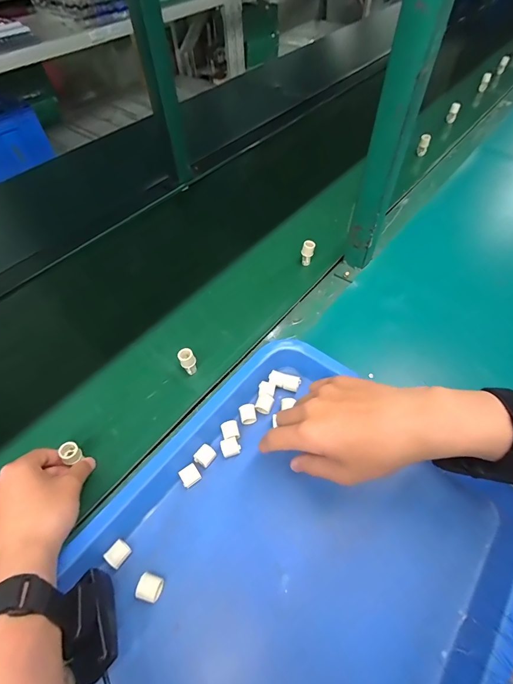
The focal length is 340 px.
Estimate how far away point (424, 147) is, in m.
0.779
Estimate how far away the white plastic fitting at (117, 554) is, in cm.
32.6
